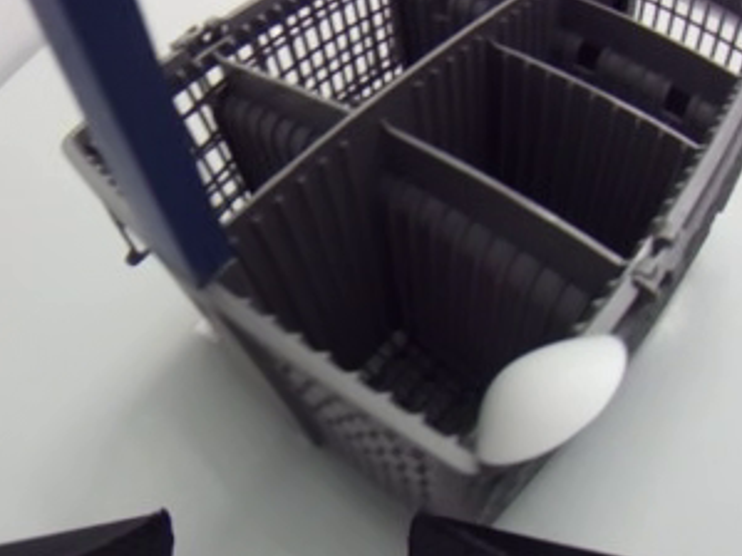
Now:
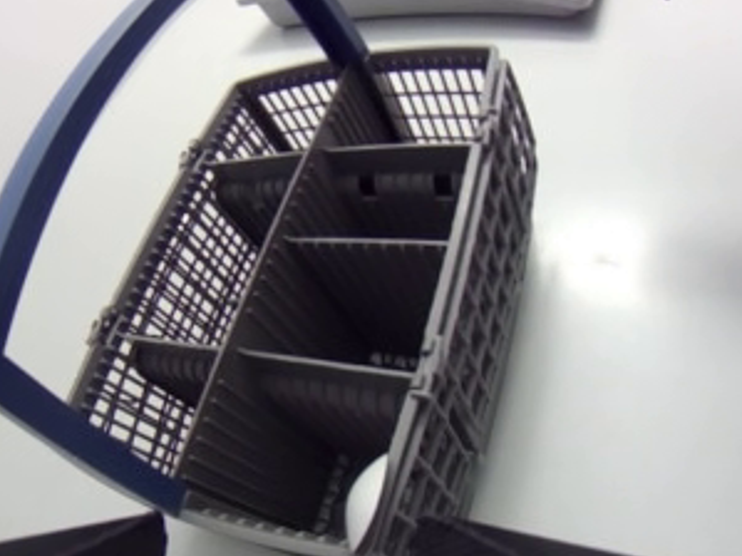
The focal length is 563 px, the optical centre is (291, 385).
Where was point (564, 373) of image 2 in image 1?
[729, 308]
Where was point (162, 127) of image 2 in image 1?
out of view
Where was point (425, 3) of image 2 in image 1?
out of view
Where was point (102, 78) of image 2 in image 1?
out of view
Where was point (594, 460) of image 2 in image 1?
out of view
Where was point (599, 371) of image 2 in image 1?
out of view
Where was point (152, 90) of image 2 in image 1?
out of view
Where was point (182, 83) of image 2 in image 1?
out of view
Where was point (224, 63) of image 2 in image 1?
out of view
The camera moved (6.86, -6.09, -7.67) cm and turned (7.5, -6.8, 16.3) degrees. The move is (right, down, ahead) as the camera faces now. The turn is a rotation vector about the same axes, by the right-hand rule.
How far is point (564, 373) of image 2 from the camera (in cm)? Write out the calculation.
Match in image 1: (729, 308)
Lens distortion: too large to triangulate
Estimated depth ≈ 25.3 cm
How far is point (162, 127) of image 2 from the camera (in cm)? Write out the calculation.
Match in image 1: out of view, so can't triangulate
Estimated depth ≈ 53.8 cm
